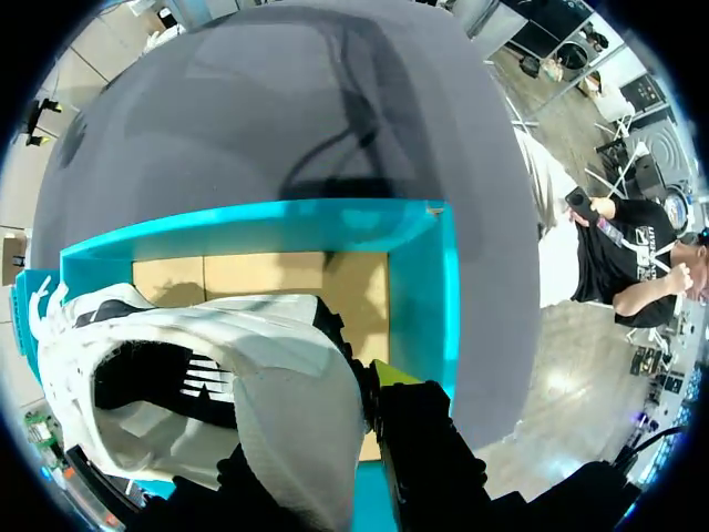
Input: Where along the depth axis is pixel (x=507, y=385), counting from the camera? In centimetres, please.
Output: Around 26.4 cm.
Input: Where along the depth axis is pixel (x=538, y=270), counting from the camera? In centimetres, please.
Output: Around 26.5 cm.
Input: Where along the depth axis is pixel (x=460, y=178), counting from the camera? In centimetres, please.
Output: Around 25.7 cm.
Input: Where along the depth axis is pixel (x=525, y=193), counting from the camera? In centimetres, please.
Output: Around 26.4 cm.
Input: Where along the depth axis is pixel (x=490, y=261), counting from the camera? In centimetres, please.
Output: Around 25.9 cm.
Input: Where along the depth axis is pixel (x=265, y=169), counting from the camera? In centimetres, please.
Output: Around 24.5 cm.
